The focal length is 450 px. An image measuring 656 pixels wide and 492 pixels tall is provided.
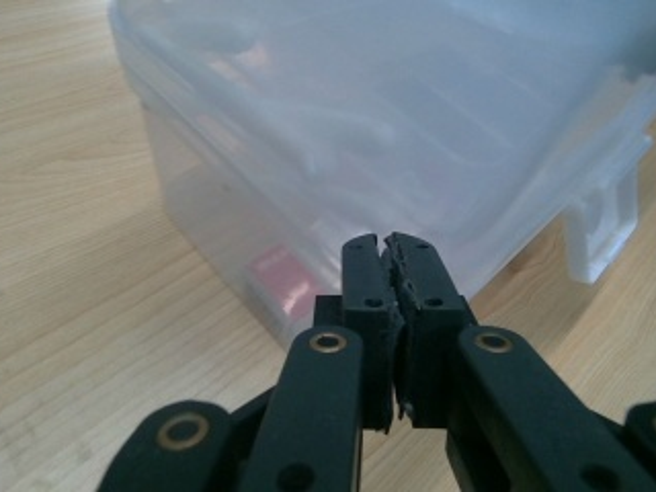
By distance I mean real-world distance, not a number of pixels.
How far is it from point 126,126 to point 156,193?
0.212ft

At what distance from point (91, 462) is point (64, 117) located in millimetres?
218

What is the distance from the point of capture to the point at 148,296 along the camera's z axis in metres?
0.233

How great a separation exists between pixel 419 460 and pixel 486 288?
11.5 cm

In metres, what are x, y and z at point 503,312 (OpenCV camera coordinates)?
(0.106, 0.040, 0.265)

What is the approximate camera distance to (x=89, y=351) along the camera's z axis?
0.212 m

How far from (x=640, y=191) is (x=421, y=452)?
0.303 meters

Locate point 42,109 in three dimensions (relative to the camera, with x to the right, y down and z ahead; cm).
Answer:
(-18.8, -9.0, 29.5)

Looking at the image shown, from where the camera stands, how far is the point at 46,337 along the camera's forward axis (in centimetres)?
21.2

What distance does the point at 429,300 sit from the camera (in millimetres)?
80

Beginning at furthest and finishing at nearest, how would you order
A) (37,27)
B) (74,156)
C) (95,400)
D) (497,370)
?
(37,27), (74,156), (95,400), (497,370)

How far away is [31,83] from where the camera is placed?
0.308 metres

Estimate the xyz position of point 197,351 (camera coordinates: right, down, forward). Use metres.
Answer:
(-0.064, 0.052, 0.221)

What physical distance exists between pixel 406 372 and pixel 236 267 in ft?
0.544

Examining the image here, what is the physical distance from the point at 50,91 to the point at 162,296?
0.599 ft

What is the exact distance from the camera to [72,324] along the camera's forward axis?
218 millimetres

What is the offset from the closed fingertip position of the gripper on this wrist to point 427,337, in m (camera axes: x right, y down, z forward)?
(0.005, 0.009, -0.035)

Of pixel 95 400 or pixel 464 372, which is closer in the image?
pixel 464 372

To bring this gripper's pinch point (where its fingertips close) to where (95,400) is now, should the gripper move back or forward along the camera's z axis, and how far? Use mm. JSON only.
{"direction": "forward", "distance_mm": 87}

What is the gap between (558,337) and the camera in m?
0.261

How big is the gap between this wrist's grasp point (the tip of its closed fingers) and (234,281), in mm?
140

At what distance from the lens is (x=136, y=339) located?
0.720 feet

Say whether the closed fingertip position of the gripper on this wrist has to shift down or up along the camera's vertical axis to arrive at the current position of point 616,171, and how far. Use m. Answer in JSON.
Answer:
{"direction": "up", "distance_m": 0.043}

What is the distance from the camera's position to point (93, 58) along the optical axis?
0.336m

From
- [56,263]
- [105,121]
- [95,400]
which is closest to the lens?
[95,400]

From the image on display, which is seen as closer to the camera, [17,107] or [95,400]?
[95,400]

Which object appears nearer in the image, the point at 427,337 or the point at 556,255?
the point at 427,337
